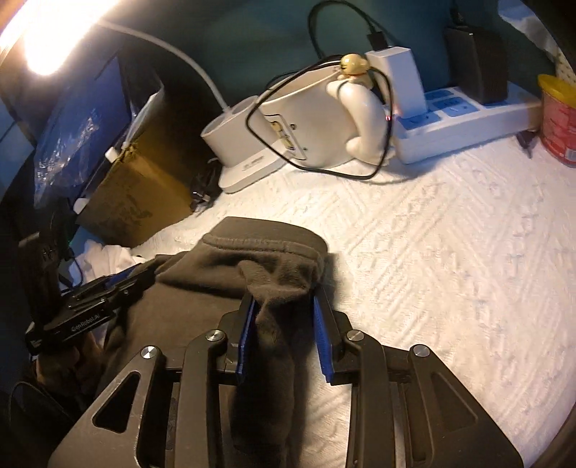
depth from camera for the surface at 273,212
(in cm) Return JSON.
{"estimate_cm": 19.7}
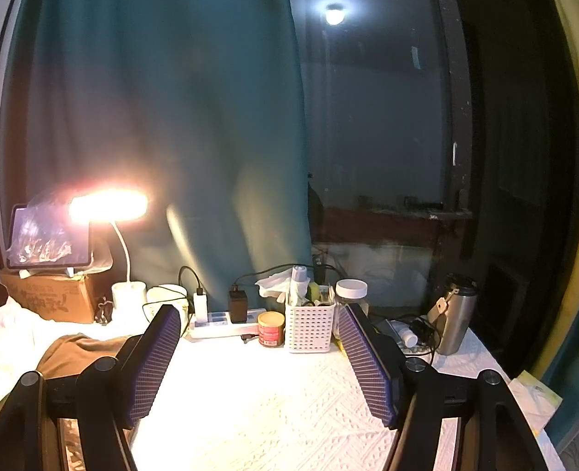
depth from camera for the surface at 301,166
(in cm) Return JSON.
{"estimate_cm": 48.6}
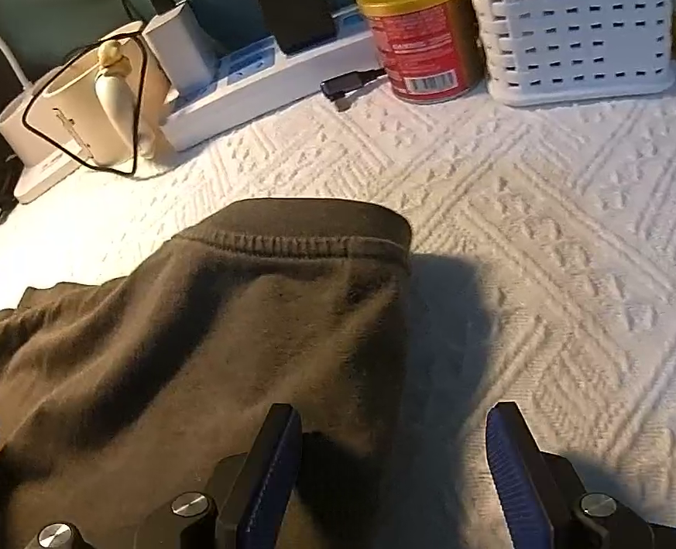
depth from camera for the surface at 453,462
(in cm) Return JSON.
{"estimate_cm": 12.8}
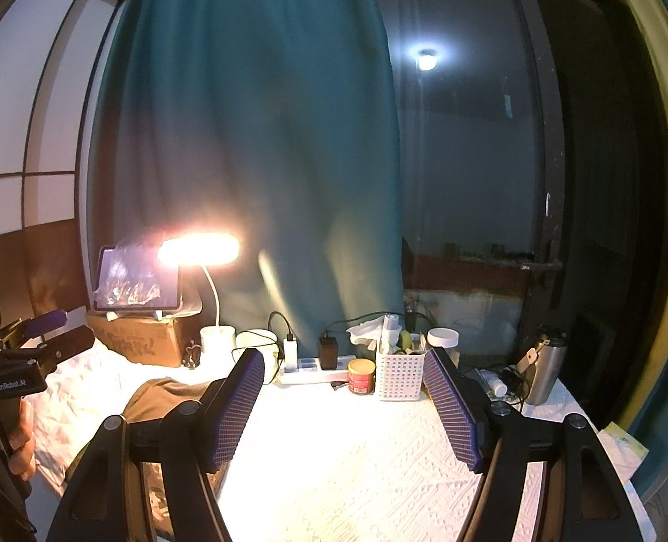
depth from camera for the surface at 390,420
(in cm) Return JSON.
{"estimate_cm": 47.8}
